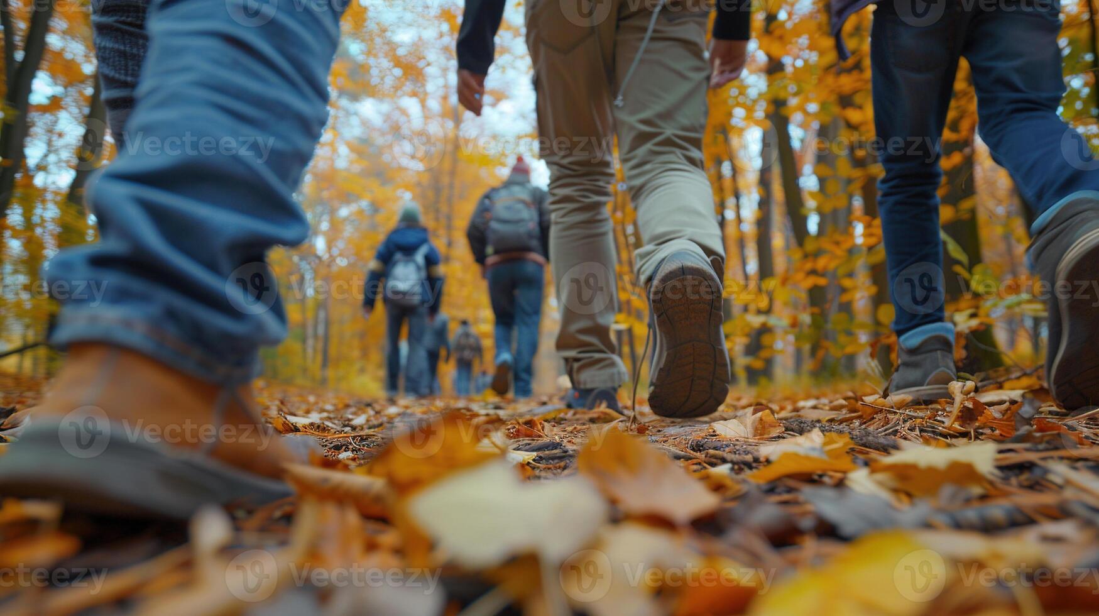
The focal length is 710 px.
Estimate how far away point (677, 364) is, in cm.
102.4
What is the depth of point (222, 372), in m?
0.563
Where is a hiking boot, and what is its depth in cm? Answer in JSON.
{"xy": [686, 339], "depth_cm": 100.3}
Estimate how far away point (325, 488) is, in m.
0.547
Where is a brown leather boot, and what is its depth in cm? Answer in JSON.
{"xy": [166, 406], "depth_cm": 53.4}
